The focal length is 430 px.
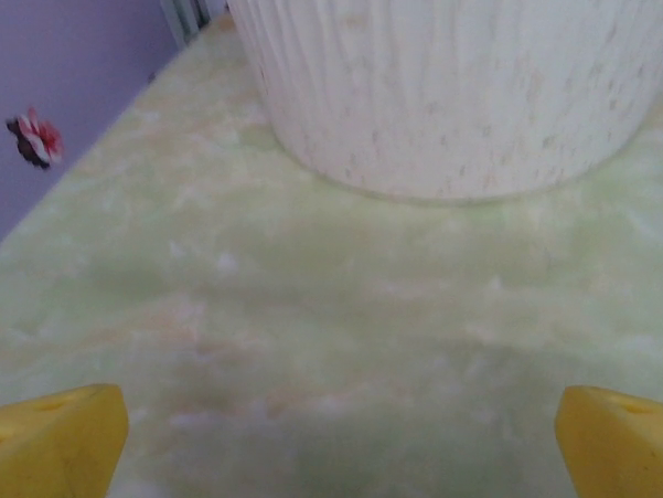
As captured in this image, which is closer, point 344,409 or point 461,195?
point 344,409

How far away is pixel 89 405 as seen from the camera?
0.081 m

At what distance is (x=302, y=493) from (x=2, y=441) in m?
0.086

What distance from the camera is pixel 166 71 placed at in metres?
0.347

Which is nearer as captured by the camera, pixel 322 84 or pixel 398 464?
pixel 398 464

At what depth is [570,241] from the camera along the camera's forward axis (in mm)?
177

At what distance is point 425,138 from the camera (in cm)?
17.4

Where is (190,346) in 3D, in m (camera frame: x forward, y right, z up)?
(0.169, -0.055, -0.038)

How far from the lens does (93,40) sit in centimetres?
36.1

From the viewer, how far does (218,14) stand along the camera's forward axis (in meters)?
0.451

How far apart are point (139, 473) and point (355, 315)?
90 millimetres

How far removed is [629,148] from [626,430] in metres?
0.185

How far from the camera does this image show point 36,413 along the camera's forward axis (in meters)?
0.074

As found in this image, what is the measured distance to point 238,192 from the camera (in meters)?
0.228

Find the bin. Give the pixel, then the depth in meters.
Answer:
[457,80], 0.152 meters

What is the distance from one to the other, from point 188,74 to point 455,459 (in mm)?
323

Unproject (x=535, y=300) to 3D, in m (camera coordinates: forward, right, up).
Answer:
(0.161, 0.076, -0.019)
